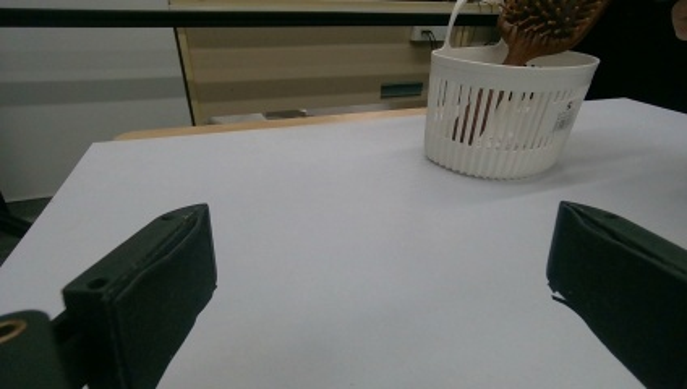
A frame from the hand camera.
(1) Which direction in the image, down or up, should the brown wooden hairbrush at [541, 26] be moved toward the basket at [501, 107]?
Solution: down
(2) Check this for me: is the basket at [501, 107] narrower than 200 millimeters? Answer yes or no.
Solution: yes
